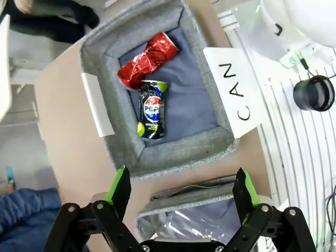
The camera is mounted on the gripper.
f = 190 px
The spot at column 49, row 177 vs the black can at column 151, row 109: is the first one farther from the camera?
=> Yes
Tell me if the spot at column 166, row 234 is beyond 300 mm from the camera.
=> Yes
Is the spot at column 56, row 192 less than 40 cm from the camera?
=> No
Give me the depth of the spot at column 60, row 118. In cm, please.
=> 50.2 cm
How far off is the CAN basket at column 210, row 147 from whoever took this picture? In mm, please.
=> 333 mm
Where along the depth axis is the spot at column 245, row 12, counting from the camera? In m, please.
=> 0.421 m
